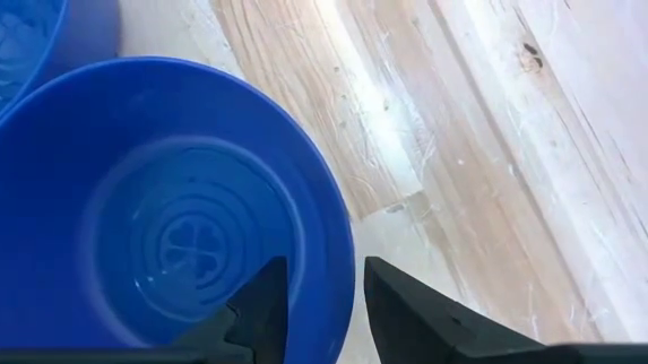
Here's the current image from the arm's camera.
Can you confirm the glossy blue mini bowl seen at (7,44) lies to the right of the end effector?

No.

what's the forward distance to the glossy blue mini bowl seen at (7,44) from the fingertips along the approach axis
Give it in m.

0.070

